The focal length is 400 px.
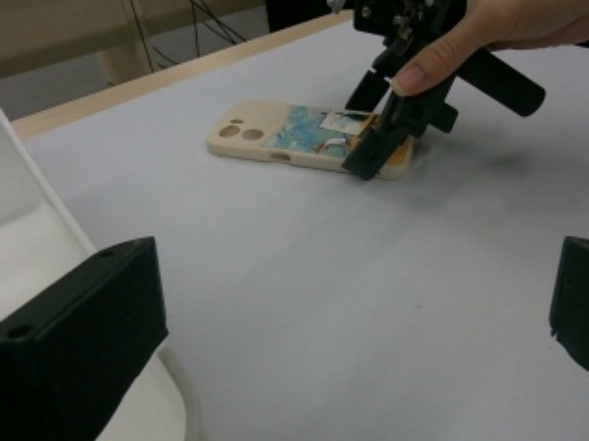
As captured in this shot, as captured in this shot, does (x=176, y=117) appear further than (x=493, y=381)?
Yes

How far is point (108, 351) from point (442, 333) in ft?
0.569

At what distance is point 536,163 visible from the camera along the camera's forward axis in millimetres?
307

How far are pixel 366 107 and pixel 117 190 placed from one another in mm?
216

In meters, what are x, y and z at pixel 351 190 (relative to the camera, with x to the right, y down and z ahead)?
(0.043, -0.022, 0.295)

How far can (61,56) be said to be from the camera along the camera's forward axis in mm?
1490

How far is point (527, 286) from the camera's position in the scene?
8.70 inches

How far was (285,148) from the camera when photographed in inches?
12.48

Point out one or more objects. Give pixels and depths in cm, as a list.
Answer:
- case [294,137]: 32.8 cm

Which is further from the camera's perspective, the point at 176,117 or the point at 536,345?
the point at 176,117

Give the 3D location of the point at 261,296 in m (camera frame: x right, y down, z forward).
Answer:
(-0.018, 0.043, 0.230)

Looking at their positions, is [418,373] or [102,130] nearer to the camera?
[418,373]

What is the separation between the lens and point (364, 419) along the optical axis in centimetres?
17.5

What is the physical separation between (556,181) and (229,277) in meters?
0.250

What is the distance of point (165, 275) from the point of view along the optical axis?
0.246 meters

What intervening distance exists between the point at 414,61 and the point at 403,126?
0.122ft

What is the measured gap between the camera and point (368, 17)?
256 mm

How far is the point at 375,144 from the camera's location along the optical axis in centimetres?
26.6
